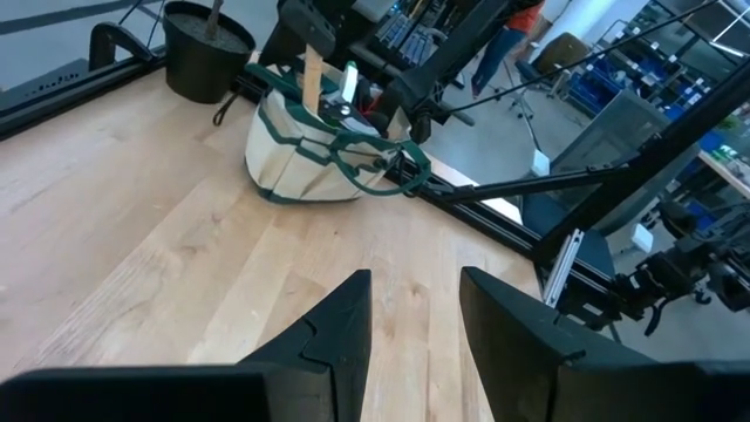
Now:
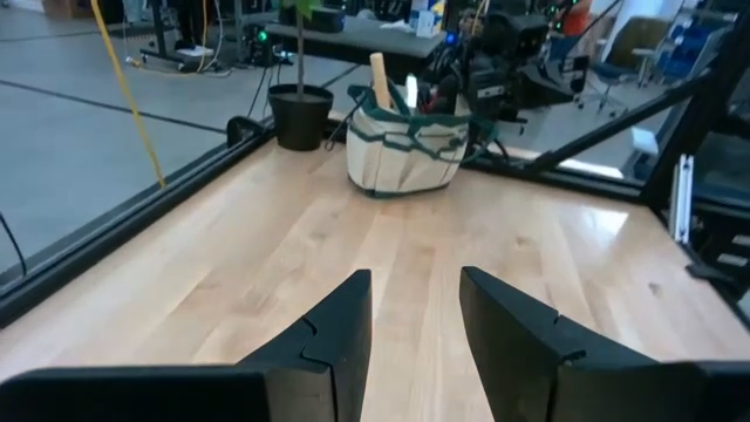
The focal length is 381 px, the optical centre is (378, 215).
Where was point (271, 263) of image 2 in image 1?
[106, 288]
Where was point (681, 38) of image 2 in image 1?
[592, 66]
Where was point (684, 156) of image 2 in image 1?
[578, 231]
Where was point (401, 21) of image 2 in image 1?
out of view
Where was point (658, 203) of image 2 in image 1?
[542, 261]
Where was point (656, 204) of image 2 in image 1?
[541, 262]
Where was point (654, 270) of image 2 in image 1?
hidden
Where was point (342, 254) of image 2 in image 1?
[212, 286]
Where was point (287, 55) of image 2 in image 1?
out of view
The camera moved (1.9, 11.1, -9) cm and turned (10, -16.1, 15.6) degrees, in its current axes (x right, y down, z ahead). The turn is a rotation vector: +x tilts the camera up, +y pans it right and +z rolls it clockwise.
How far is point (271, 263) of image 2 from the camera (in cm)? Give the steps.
In image 1: (106, 288)
Lens distortion: small
Corrected for the turn = (106, 288) rotated by (-10, 16.1, -15.6) degrees = (266, 397)
Shift in y = 397 - 263 = 134 px
Pixels from centre = 397 - 215 = 182 px
Depth = (focal length * move down - pixels from centre * move ahead) / shift = (381 * 11.1 - 182 * (-9)) / 134 = (4229.1 - (-1638)) / 134 = 5867.1 / 134 = 43.8 cm
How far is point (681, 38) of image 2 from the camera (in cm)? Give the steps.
In image 1: (592, 66)
Lens distortion: small
Corrected for the turn = (592, 66) rotated by (-10, 16.1, -15.6) degrees = (688, 43)
Shift in x = 688 - 681 = 7 px, too small to triangulate
Depth by eye ≈ 455.6 cm
